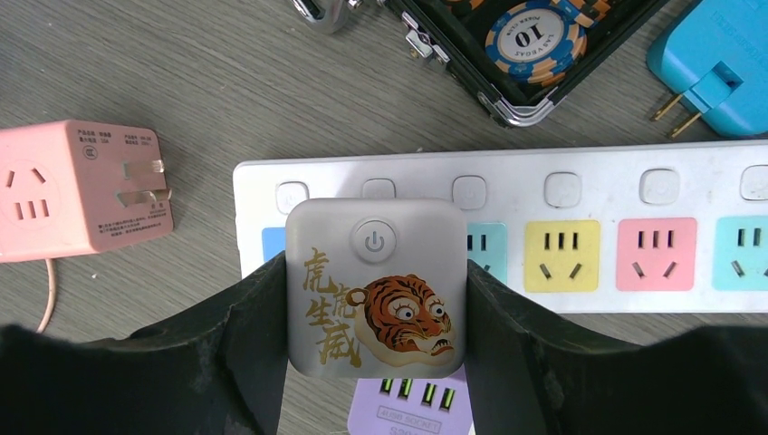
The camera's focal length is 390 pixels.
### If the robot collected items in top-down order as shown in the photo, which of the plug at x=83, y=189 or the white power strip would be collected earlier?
the plug

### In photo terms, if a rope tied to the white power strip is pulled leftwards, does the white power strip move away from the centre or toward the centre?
toward the centre

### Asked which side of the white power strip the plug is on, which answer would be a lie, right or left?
right

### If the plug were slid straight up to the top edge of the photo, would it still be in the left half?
yes

